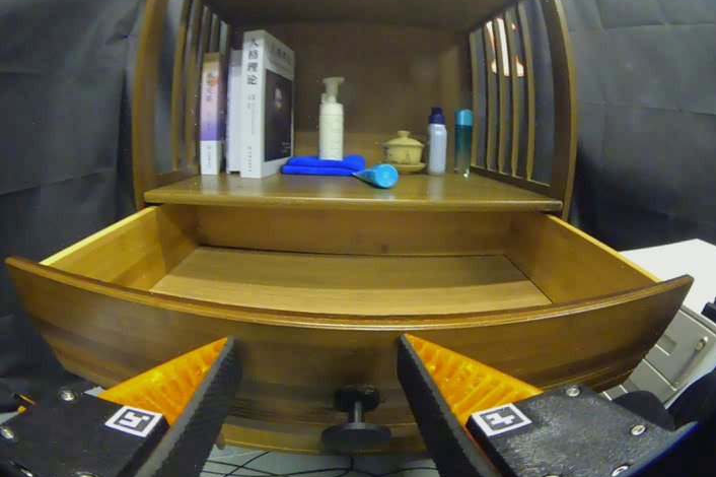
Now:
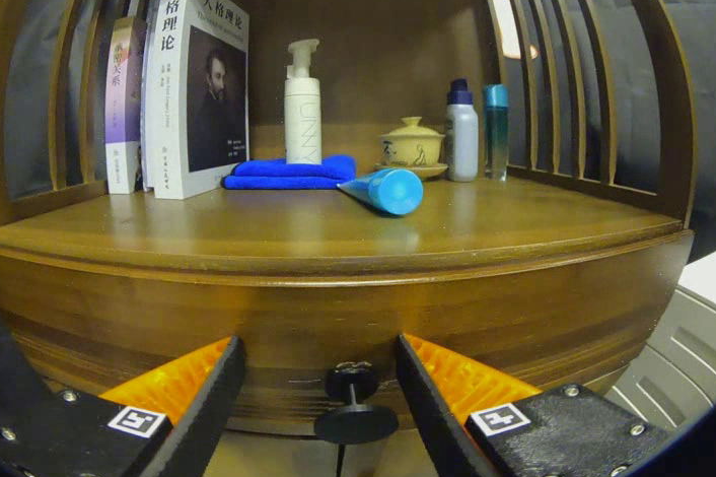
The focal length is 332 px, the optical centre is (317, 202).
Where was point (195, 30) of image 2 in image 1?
[268, 71]
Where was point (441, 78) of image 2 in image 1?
[429, 101]
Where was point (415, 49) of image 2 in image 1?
[411, 79]
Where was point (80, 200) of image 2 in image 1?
[186, 177]
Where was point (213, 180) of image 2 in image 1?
[275, 167]
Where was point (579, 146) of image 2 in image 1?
[513, 153]
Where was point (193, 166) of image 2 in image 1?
[265, 159]
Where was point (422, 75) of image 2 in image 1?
[415, 99]
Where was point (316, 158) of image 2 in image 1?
[339, 156]
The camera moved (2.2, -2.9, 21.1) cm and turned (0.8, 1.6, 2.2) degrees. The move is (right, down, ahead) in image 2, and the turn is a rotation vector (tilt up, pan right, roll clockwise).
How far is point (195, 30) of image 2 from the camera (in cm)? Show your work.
In image 1: (268, 71)
Lens distortion: too large to triangulate
Depth ≈ 27.3 cm
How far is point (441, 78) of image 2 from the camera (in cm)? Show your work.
In image 1: (429, 101)
Lens distortion: too large to triangulate
Depth ≈ 45.4 cm
